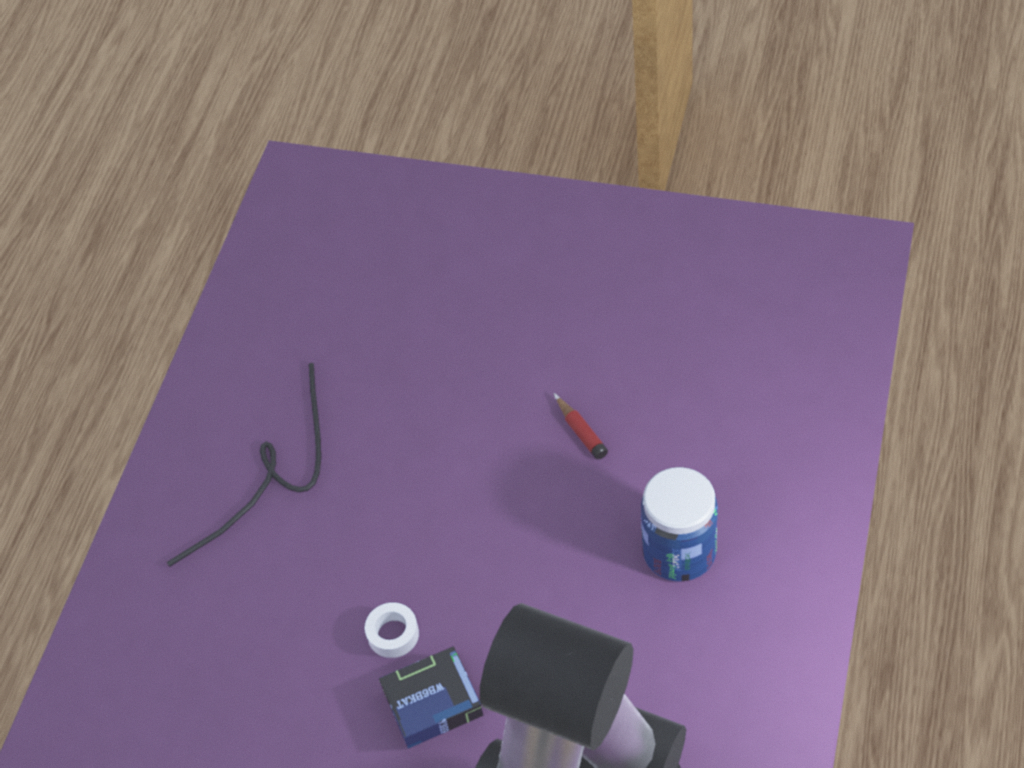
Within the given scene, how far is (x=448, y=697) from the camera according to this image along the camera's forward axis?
164.4 centimetres

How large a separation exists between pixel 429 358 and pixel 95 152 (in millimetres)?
1699

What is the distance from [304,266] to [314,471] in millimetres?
292

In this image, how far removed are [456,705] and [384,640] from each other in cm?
10.7

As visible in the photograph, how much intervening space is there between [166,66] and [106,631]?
200.5 cm

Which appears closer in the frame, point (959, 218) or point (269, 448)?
point (269, 448)

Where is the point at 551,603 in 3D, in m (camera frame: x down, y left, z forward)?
(0.222, -0.040, 1.724)

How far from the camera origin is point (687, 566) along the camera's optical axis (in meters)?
1.695

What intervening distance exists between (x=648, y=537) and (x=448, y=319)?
403mm

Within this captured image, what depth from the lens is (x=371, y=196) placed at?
2.065 m

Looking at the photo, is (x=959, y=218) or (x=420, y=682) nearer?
(x=420, y=682)

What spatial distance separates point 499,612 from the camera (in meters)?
1.723

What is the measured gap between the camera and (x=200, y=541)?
1.795 m

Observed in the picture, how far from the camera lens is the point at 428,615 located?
1.728 meters

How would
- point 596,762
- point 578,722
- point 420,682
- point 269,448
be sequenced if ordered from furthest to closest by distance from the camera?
point 269,448
point 420,682
point 596,762
point 578,722

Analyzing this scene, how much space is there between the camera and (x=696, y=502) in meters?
1.652

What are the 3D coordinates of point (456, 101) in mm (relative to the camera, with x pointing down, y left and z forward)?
(-560, 110, 3385)

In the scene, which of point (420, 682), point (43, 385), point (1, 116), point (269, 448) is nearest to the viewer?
point (420, 682)

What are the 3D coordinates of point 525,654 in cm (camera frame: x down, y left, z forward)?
(18.3, -0.9, 115.3)

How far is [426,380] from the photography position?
1.899 m

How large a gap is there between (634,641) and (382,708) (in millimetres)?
257

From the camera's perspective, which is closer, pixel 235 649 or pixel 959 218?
pixel 235 649

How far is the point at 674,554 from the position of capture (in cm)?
167.6
